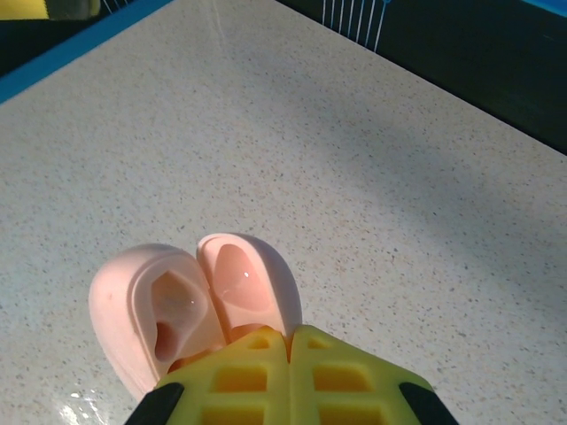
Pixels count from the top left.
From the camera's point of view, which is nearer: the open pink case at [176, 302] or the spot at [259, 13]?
Going with the open pink case at [176, 302].
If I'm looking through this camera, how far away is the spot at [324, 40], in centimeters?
I'd estimate 57.4 cm.
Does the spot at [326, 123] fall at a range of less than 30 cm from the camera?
No.
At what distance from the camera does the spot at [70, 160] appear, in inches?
It's about 19.2 in away.
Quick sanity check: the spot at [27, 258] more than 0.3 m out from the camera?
Yes.
